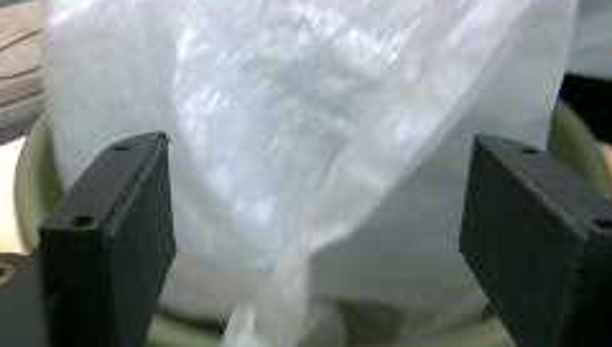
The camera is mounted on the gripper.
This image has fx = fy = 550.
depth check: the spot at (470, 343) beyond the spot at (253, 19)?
No
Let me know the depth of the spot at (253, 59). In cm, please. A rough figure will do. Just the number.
17
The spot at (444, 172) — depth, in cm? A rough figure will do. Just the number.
16
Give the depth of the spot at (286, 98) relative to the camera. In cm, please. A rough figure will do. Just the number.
17
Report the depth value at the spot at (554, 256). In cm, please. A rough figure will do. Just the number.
8
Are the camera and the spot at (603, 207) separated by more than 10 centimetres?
No
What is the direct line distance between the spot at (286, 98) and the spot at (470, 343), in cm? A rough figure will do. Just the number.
9
